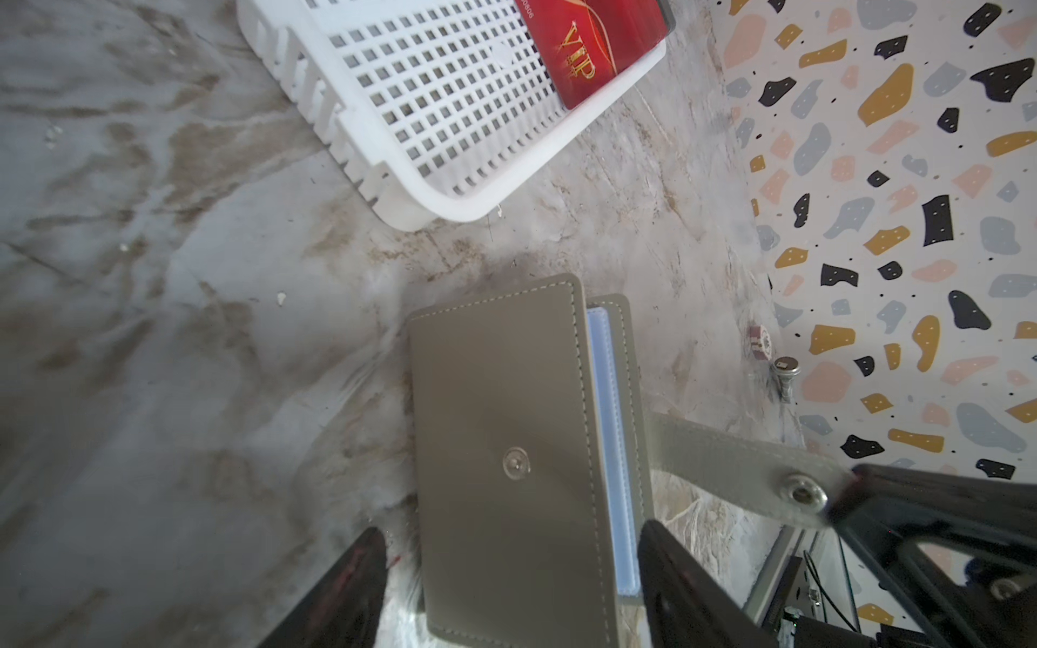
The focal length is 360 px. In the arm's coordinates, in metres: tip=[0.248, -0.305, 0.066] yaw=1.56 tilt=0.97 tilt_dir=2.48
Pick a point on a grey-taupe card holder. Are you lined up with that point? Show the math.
Grey-taupe card holder: at (505, 448)
Going straight down, the gripper lands at: (468, 529)
Gap right in the image ~ 0.002 m
Gap up in the image ~ 0.022 m
Image right, in the arm's axes = (cos(yaw), sin(yaw)) = (cos(1.56), sin(1.56)) = (0.011, 1.000)
Image up, in the arm's axes = (-sin(yaw), cos(yaw)) = (-1.000, 0.011)
Move = gap right * image right + gap up * image up = 0.002 * (0.011, 1.000) + 0.022 * (-1.000, 0.011) = (-0.022, 0.002) m
Target = tip + move = (0.248, -0.305) + (-0.022, 0.002) = (0.226, -0.303) m
Length of the move = sqrt((-0.022)**2 + 0.002**2) = 0.022 m
Lined up (within 0.02 m)? 0.022 >= 0.02, so no
